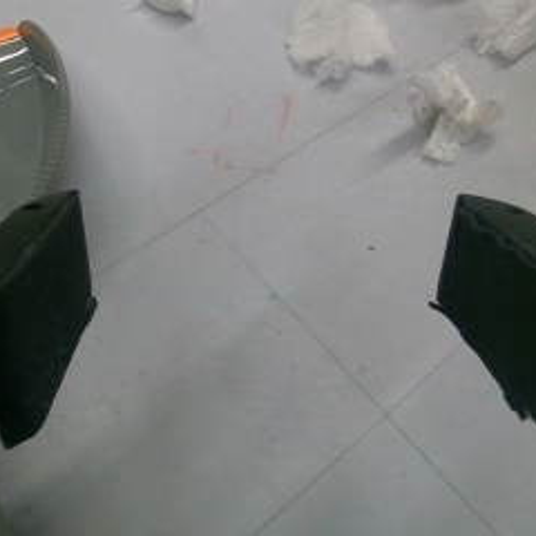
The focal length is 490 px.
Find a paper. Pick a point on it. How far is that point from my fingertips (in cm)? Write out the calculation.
Where the fingertips would meet: pixel (258, 247), depth ≈ 10.8 cm
Paper: pixel (336, 39), depth ≈ 22.0 cm
Ahead = object depth − fingertip depth = 22.0 − 10.8 = 11.2 cm
Right of the fingertips ≈ 4.1 cm
Down from the fingertips ≈ -10.0 cm
Total distance = √(ahead² + right² + down²) = √(11.2² + 4.1² + (-10.0)²) = 15.6 cm
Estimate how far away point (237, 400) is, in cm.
14.5
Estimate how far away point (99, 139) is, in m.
0.195
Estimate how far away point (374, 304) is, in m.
0.160
